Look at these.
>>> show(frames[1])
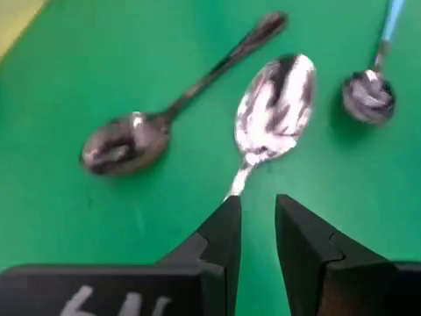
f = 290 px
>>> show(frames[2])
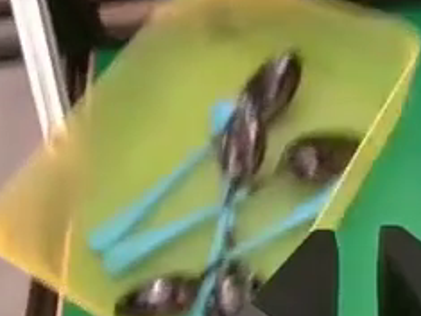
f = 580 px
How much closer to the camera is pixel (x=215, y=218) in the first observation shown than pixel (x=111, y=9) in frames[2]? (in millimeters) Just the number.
437
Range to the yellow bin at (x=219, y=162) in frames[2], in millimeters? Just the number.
419
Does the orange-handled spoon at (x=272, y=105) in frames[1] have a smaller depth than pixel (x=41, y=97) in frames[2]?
yep
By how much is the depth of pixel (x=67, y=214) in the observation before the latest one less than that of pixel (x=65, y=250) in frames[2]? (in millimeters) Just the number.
242
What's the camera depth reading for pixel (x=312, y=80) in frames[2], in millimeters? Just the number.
447
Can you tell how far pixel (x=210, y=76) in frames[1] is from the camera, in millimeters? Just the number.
196
